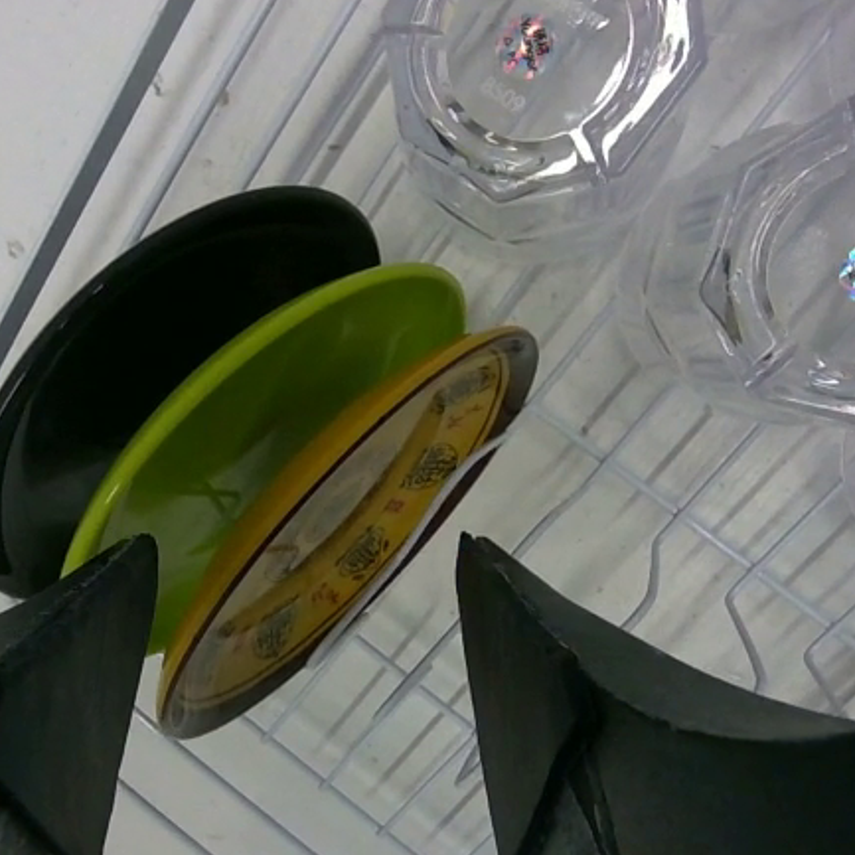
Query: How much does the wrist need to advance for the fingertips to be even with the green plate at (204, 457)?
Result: Roughly 35 mm ahead of the tips.
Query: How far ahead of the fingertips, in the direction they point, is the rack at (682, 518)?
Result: Looks like 83 mm.
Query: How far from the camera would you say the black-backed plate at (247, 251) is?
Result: 184 mm.
